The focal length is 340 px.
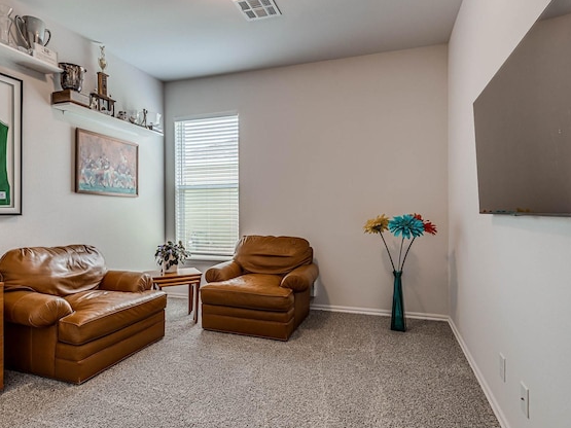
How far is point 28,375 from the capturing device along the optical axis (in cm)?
236

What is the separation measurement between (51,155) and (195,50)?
1.84m

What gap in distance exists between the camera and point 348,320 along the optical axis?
12.0ft

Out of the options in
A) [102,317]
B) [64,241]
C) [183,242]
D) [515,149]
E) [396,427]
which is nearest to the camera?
[515,149]

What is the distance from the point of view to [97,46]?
139 inches

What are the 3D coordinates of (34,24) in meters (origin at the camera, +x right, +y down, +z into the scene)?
(-2.07, -1.56, 2.75)

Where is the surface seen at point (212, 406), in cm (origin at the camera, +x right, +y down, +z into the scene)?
(-44, 115, 202)

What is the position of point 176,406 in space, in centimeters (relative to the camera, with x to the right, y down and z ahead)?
(-65, 115, 202)

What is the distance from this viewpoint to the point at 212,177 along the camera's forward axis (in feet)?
14.9

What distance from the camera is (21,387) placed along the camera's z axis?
7.20 feet

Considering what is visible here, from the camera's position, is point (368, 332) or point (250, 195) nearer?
point (368, 332)

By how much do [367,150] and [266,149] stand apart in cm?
123

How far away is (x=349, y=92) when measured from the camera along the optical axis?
3968 millimetres

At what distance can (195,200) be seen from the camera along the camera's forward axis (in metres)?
4.61

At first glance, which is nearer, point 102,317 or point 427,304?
point 102,317

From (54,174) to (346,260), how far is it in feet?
10.2

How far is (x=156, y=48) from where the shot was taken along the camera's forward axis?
367cm

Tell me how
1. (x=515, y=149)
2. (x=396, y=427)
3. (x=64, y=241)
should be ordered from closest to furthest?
(x=515, y=149), (x=396, y=427), (x=64, y=241)

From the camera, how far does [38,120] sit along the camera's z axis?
116 inches

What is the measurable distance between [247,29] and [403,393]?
3.34 meters

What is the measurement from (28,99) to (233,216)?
2415 mm

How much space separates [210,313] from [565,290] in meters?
2.74

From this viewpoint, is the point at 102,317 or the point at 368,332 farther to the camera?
the point at 368,332
